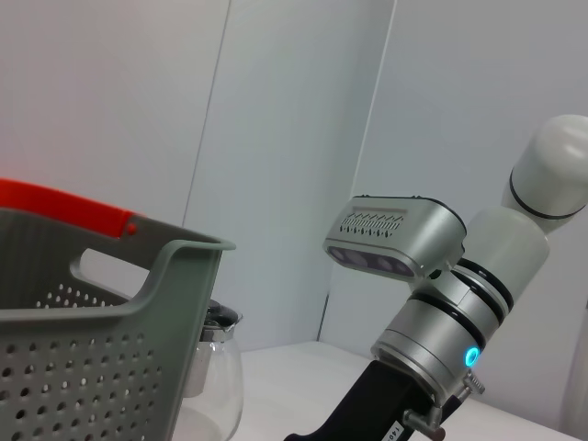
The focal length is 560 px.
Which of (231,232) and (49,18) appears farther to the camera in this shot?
(231,232)

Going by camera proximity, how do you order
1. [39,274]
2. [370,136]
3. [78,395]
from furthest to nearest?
[370,136] → [39,274] → [78,395]

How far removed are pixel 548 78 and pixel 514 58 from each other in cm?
6.6

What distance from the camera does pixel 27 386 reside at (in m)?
0.250

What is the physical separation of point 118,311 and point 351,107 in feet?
2.478

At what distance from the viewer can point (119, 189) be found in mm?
584

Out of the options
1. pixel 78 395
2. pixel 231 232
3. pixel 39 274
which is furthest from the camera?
pixel 231 232

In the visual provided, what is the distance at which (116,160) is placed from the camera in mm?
574

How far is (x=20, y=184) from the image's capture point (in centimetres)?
48.2

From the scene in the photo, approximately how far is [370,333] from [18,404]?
2.526 feet

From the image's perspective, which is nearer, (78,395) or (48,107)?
(78,395)

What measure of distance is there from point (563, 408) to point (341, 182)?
1.599 ft

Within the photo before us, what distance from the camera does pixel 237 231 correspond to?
763 mm

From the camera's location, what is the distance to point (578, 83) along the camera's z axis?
0.863m

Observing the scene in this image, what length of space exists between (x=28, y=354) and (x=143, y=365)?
74mm

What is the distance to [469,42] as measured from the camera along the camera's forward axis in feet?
3.124

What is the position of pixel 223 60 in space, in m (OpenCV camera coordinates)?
(-0.078, -0.199, 0.680)

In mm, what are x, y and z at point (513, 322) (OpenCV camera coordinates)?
(343, 150, 862)

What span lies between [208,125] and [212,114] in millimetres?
15

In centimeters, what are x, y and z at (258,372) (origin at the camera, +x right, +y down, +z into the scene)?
(-4.0, 20.0, 75.6)

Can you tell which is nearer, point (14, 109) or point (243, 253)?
point (14, 109)

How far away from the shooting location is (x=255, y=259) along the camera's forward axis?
0.811 metres

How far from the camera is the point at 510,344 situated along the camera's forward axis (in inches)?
33.87
